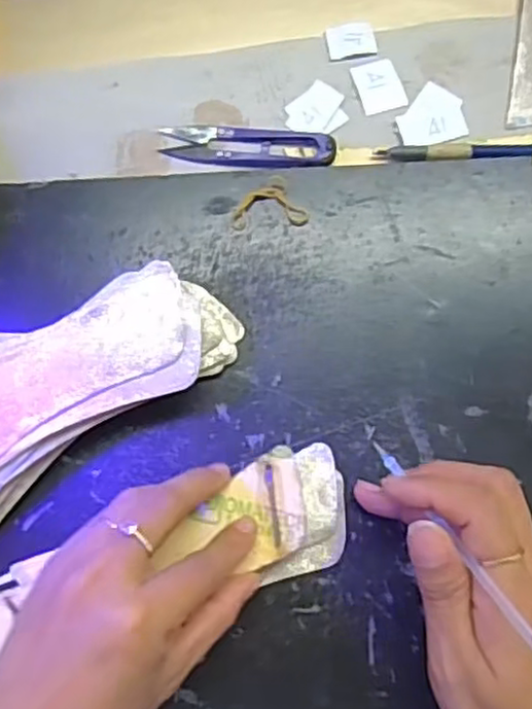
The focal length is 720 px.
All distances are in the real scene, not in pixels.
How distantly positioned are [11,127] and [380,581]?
33.1cm

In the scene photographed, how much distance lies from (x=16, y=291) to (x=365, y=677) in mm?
264

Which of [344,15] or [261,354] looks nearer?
[261,354]

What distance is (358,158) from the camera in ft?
1.363

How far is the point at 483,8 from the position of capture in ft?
1.417

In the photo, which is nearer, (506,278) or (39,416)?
(39,416)

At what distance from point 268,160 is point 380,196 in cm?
6.9

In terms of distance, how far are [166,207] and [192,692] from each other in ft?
0.812

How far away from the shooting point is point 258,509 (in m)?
0.344

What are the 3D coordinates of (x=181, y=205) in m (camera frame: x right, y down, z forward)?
(-0.047, -0.082, 0.389)

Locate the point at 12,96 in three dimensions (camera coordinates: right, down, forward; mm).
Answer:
(-155, -158, 424)

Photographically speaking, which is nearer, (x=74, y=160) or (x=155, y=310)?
(x=155, y=310)

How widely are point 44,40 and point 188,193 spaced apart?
0.146m

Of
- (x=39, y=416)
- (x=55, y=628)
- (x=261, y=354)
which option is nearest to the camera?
(x=55, y=628)

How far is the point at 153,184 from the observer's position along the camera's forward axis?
0.392m

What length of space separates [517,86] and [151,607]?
350 mm

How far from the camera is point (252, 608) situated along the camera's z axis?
1.177ft

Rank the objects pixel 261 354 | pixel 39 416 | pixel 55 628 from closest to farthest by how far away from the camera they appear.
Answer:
pixel 55 628 → pixel 39 416 → pixel 261 354

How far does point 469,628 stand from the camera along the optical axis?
0.289m

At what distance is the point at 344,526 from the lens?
14.31 inches

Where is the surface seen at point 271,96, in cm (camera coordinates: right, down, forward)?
(0.3, -15.4, 42.2)

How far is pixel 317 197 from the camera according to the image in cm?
39.0

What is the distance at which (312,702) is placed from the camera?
0.352 m
